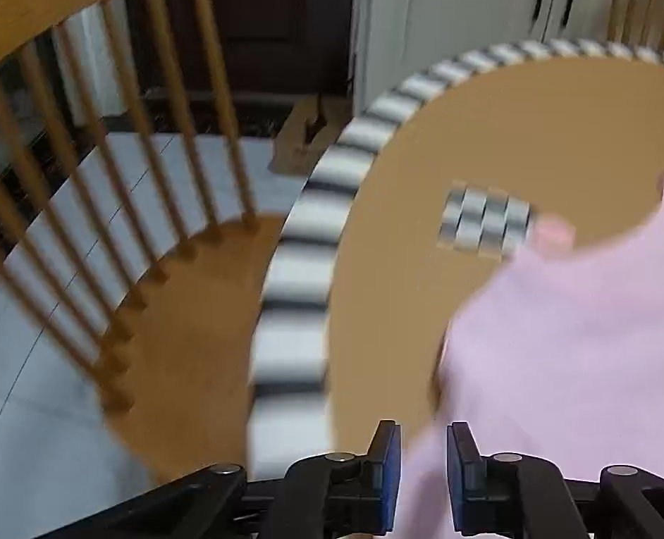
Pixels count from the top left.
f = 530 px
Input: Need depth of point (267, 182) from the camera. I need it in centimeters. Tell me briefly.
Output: Roughly 161.9cm from the viewpoint.
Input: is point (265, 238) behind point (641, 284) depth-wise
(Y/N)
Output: Y
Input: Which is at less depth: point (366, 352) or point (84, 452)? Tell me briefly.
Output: point (366, 352)
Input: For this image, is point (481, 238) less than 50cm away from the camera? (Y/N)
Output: Y
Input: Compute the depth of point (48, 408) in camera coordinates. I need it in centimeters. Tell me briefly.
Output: Maybe 101.9cm.
